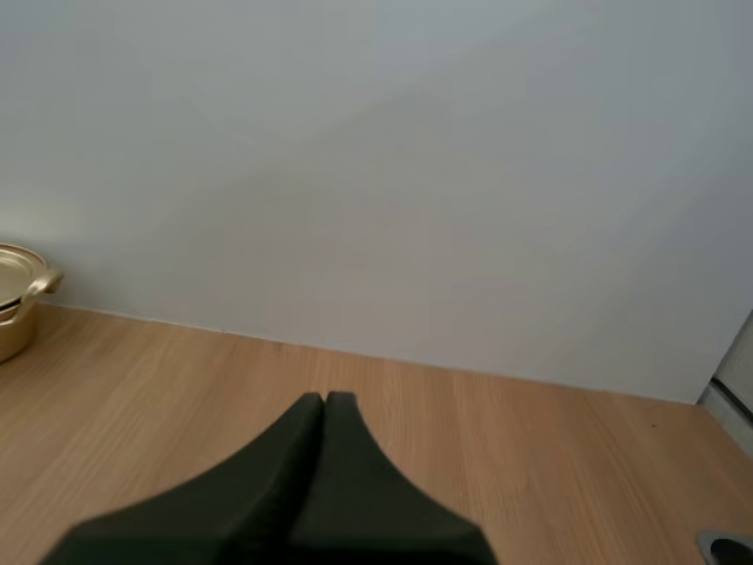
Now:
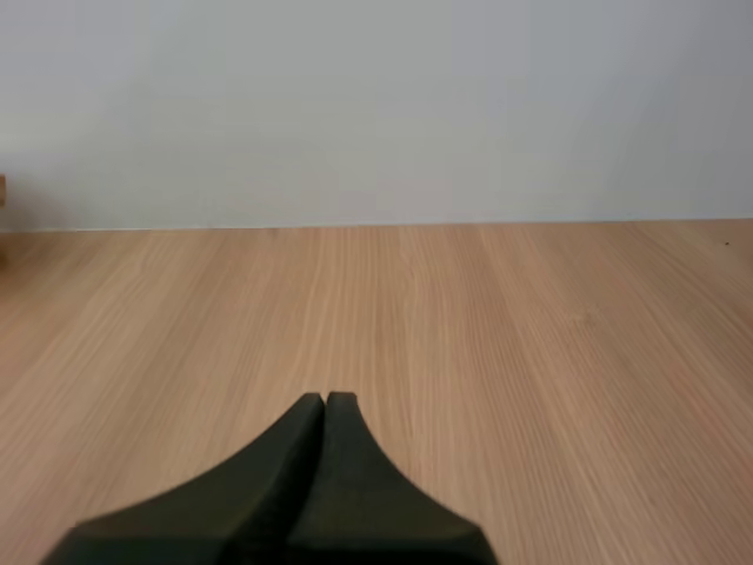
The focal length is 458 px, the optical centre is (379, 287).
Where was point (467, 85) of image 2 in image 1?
[460, 265]
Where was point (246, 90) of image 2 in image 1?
[281, 236]
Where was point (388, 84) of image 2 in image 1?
[397, 253]
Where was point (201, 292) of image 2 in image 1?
[209, 400]
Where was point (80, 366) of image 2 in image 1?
[100, 461]
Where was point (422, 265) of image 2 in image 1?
[400, 405]
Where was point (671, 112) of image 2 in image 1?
[619, 312]
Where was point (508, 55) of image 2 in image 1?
[496, 250]
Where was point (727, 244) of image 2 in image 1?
[654, 426]
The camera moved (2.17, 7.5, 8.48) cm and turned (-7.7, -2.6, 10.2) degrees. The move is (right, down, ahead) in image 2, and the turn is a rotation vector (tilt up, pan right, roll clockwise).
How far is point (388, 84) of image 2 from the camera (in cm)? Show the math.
Match in image 1: (397, 253)
Lens distortion: small
Corrected for the turn = (397, 253) rotated by (7.7, 2.6, -10.2) degrees = (406, 186)
Shift in y = 186 - 84 = 102 px
Pixels from centre = 186 - 287 = -101 px
Depth = (focal length · move down - pixels from centre · move ahead) / shift = (458 · 7.5 - (-101) · 8.48) / 102 = (3435 - (-856.48)) / 102 = 4291.48 / 102 = 42.1 cm
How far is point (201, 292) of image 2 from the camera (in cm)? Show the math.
Match in image 1: (209, 400)
Lens distortion: small
Corrected for the turn = (209, 400) rotated by (7.7, 2.6, -10.2) degrees = (253, 361)
Shift in y = 361 - 292 = 69 px
Pixels from centre = 361 - 287 = 74 px
Depth = (focal length · move down - pixels from centre · move ahead) / shift = (458 · 7.5 - 74 · 8.48) / 69 = (3435 - 627.52) / 69 = 2807.48 / 69 = 40.7 cm
